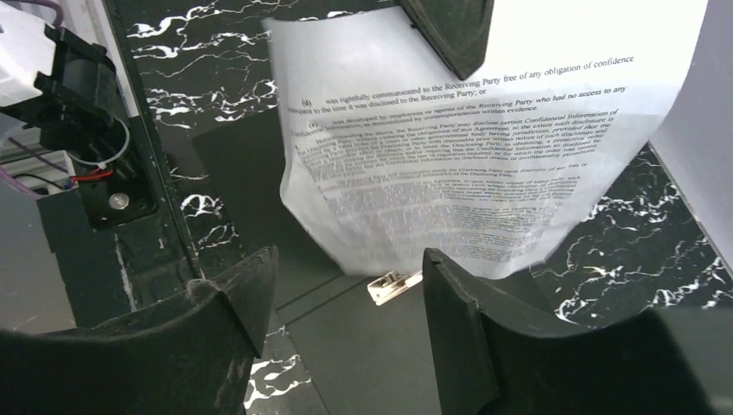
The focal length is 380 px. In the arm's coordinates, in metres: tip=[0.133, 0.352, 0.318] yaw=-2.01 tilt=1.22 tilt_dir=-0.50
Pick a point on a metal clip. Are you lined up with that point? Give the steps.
Metal clip: at (390, 284)
Spot straight below the gripper: (313, 314)
Error right in the image ≈ 0.091 m
Error up in the image ≈ 0.035 m
Image right, in the arm's axes = (cos(yaw), sin(yaw)) = (cos(-2.01), sin(-2.01)) = (-0.425, -0.905)
Image up, in the arm's axes = (-sin(yaw), cos(yaw)) = (0.905, -0.425)
Move = error right × image right + error up × image up = 0.091 × (-0.425, -0.905) + 0.035 × (0.905, -0.425) = (-0.007, -0.097) m
New position = tip + move = (0.133, 0.352) + (-0.007, -0.097) = (0.126, 0.255) m
Length of the move = √((-0.007)² + (-0.097)²) = 0.097 m
Lined up (within 0.02 m)? 0.097 ≥ 0.02, so no
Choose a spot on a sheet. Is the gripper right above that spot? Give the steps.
Sheet: at (464, 168)
Spot straight below the gripper: (313, 314)
Error right in the image ≈ 0.064 m
Error up in the image ≈ 0.053 m
Image right, in the arm's axes = (cos(yaw), sin(yaw)) = (cos(-2.01), sin(-2.01)) = (-0.425, -0.905)
Image up, in the arm's axes = (-sin(yaw), cos(yaw)) = (0.905, -0.425)
Move = error right × image right + error up × image up = 0.064 × (-0.425, -0.905) + 0.053 × (0.905, -0.425) = (0.021, -0.080) m
New position = tip + move = (0.133, 0.352) + (0.021, -0.080) = (0.154, 0.272) m
Length of the move = √(0.021² + (-0.080)²) = 0.083 m
Lined up (within 0.02 m)? 0.083 ≥ 0.02, so no
